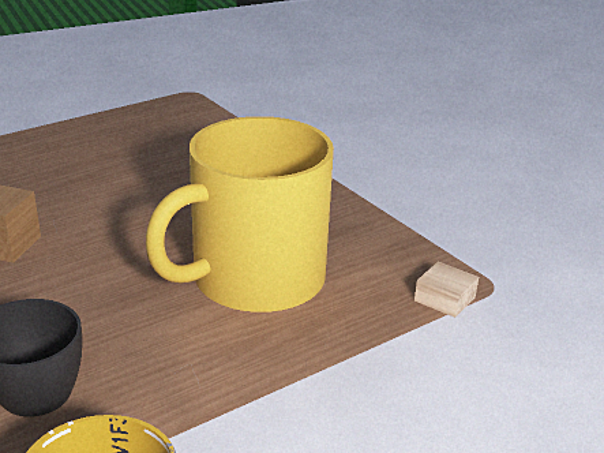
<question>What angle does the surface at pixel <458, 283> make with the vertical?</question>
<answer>Approximately 89 degrees.</answer>
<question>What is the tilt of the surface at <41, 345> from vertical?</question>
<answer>Approximately 17 degrees.</answer>
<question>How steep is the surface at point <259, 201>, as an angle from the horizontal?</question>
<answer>Approximately 90 degrees.</answer>
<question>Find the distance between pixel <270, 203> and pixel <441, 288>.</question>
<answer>Approximately 11.3 cm.</answer>
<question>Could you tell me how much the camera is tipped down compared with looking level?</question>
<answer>Approximately 31 degrees.</answer>
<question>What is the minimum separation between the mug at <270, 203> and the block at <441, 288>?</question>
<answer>Approximately 5.5 cm.</answer>
